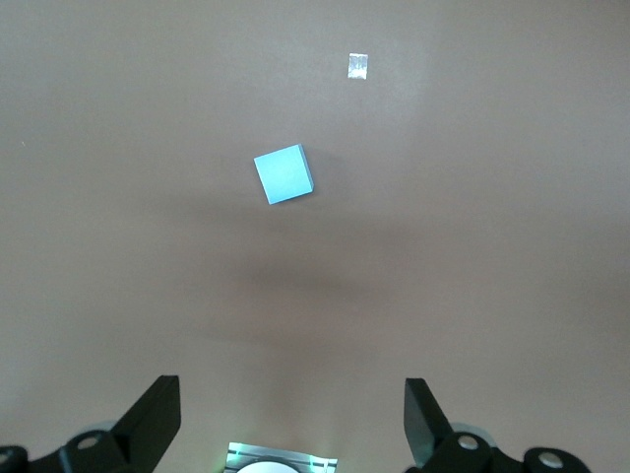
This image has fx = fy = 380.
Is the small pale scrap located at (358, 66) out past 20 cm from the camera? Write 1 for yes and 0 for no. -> 1
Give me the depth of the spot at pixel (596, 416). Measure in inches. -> 25.5
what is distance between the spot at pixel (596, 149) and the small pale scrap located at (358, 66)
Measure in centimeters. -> 34.5
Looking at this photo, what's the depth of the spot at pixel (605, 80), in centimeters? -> 49.2
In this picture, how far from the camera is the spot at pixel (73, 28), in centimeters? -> 48.5
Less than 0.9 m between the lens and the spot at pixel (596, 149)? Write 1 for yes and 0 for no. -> 1
